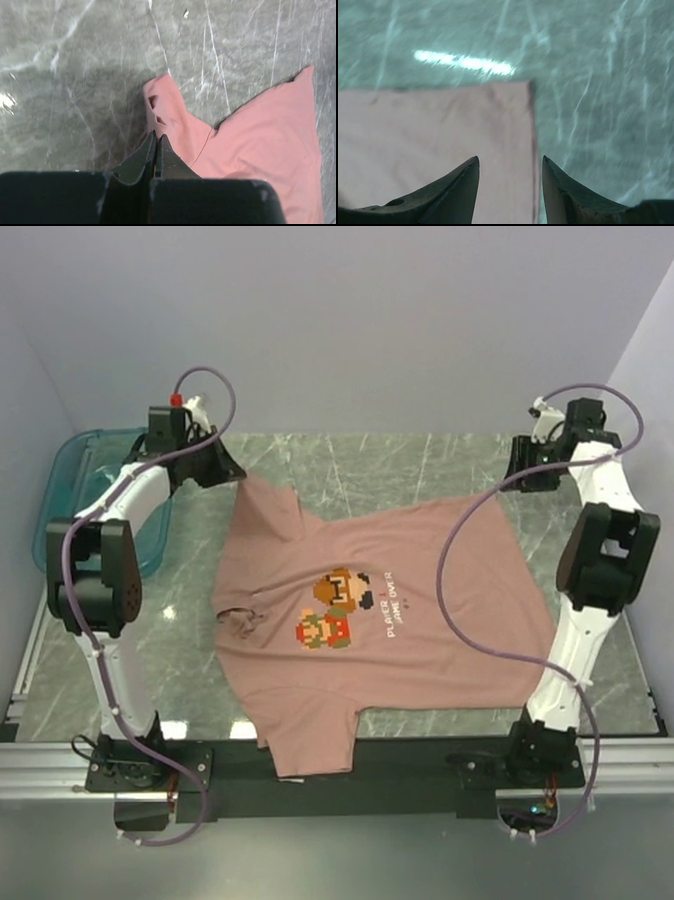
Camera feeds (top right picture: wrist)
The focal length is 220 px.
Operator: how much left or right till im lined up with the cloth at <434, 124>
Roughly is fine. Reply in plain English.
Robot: Centering the tool tip on the cloth at <434, 124> calls for a sideways translation of 0.08 m to the left.
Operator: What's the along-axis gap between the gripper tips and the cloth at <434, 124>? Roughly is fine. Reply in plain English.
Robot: The cloth at <434, 124> lies ahead of the gripper tips, along the gripper axis, by 0.08 m.
